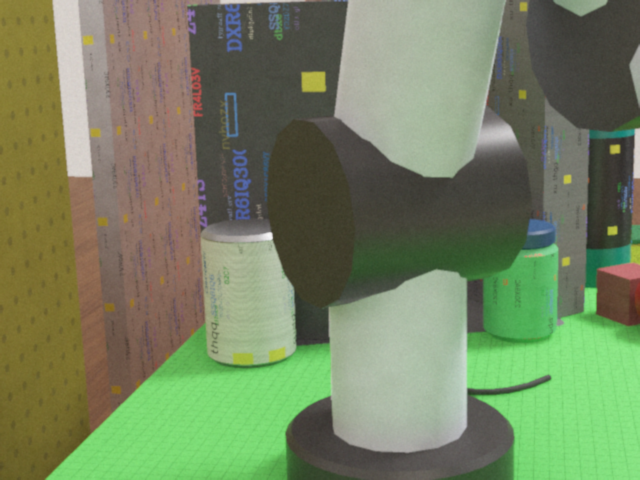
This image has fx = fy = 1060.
What's the camera's distance to the can at pixel x=246, y=296?
The picture puts the can at pixel x=246, y=296 at a depth of 32.9 in.
Need the farther of point x=305, y=144 and the cube at pixel x=618, y=293 from the camera.
Comparing how far point x=305, y=144 and the cube at pixel x=618, y=293 are from the camera, the farther is the cube at pixel x=618, y=293.
Distance of the jar at pixel x=525, y=291 from the lens?
The jar at pixel x=525, y=291 appears at a camera distance of 34.6 in.
How far away from the viewer does point x=250, y=283 sit?
The distance between the lens and point x=250, y=283 is 32.9 in.
Camera-to-point x=434, y=290 range?
The distance from the camera to point x=434, y=290 is 23.2 in.
Compute the depth of point x=43, y=433 in camera coordinates.
The camera sees point x=43, y=433 at a depth of 50.9 in.
What's the depth of point x=502, y=130 in this frame?
Looking through the camera, point x=502, y=130 is about 23.6 in away.
what depth is point x=427, y=325 at
Point x=427, y=325 sits 23.4 in from the camera.
